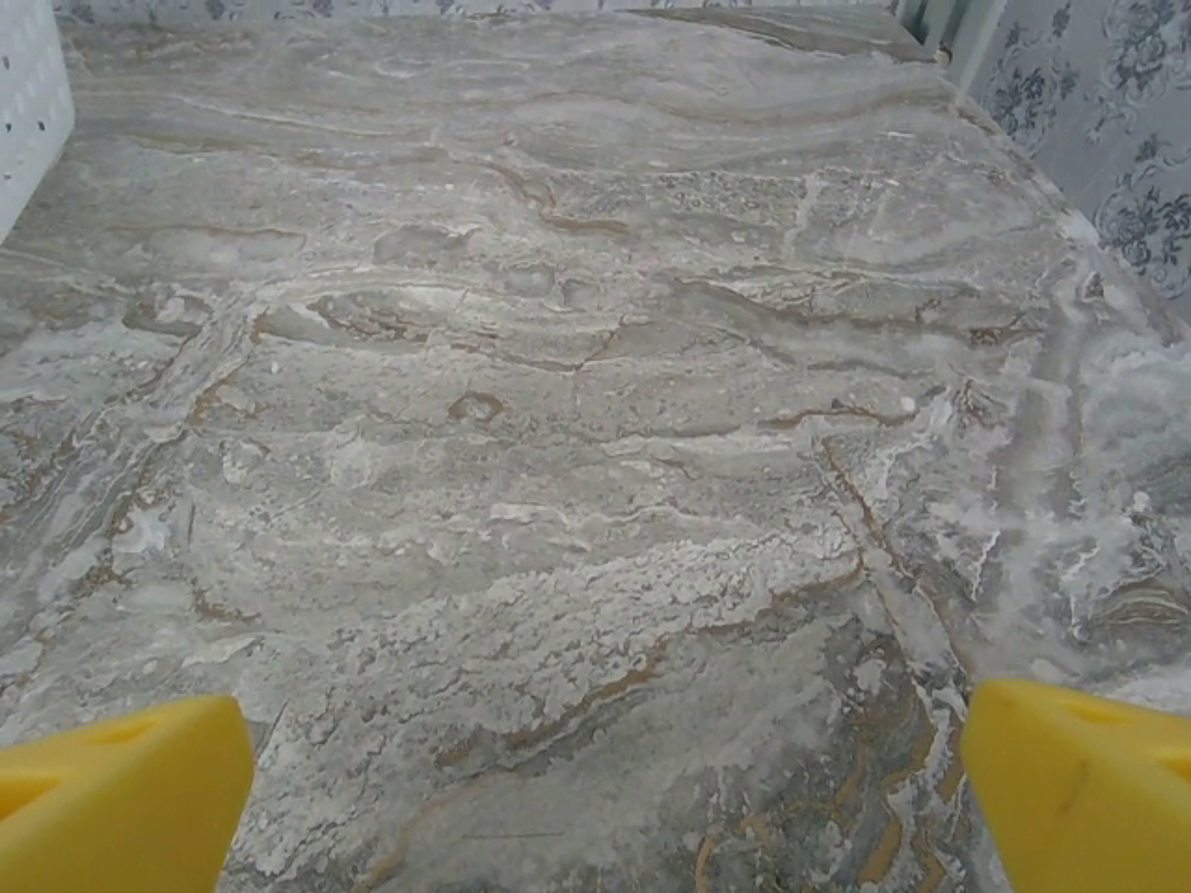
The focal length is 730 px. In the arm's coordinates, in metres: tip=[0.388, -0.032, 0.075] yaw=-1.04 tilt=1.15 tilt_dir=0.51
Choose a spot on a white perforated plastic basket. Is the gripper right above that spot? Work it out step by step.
White perforated plastic basket: at (34, 92)
Going straight down, the gripper lands at: (595, 832)
Gap right in the picture ≈ -0.190 m
Gap up in the picture ≈ 0.223 m
Picture right, in the arm's axes = (cos(yaw), sin(yaw)) = (cos(-1.04), sin(-1.04)) = (0.506, -0.862)
Picture up, in the arm's axes = (-sin(yaw), cos(yaw)) = (0.862, 0.506)
Move = gap right × picture right + gap up × picture up = -0.190 × (0.506, -0.862) + 0.223 × (0.862, 0.506) = (0.096, 0.277) m
Goal = tip + move = (0.388, -0.032) + (0.096, 0.277) = (0.484, 0.245) m
Length of the move = √(0.096² + 0.277²) = 0.293 m
Lined up (within 0.02 m)? 0.293 ≥ 0.02, so no
